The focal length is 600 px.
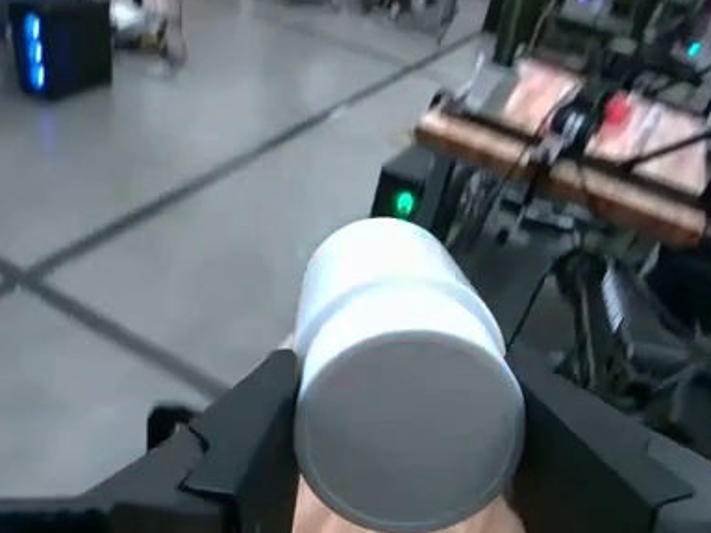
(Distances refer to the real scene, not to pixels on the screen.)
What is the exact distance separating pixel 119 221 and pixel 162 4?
2.335 m

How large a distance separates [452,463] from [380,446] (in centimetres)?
1.2

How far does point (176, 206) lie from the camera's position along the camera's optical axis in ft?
8.998

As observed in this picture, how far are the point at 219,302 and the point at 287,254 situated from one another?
0.461 metres

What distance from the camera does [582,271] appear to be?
2.531 ft

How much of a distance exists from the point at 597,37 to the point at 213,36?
3111mm

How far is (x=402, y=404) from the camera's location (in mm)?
89

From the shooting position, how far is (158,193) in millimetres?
2795

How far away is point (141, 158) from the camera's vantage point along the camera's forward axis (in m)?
3.048

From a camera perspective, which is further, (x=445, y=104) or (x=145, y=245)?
(x=145, y=245)

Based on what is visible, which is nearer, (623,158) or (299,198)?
(623,158)

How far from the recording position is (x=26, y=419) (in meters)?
1.662

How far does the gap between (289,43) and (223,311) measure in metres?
3.493

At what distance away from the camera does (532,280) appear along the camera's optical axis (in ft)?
8.151

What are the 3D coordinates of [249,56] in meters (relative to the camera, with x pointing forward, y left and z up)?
(4.601, 0.809, 1.599)

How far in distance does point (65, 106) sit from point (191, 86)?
0.845 metres

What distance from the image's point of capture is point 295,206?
294.9 cm

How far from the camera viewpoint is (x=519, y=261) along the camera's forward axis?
2.578 metres

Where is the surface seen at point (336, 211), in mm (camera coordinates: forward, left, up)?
(2974, 95, 268)

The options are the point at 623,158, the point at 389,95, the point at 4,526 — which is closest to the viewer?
the point at 4,526

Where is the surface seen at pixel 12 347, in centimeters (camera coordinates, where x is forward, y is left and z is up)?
(186.4, 107.7, -25.3)

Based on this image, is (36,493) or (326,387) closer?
(326,387)

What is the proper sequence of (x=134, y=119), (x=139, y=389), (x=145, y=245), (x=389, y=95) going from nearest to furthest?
(x=139, y=389) < (x=145, y=245) < (x=134, y=119) < (x=389, y=95)
